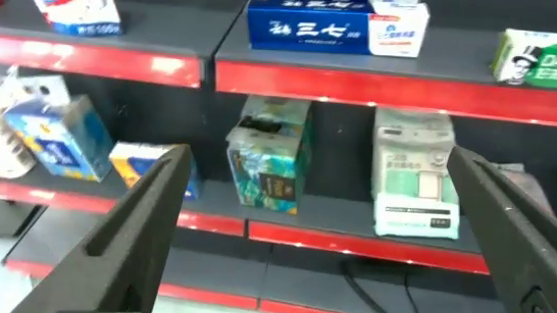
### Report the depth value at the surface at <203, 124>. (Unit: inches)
37.1 inches

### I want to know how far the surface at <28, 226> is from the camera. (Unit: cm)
121.0 centimeters

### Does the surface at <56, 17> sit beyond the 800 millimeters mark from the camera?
No

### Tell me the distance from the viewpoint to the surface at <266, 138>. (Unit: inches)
24.9 inches

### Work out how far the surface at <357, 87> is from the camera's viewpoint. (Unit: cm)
42.8 centimeters

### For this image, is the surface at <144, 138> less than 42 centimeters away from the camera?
No

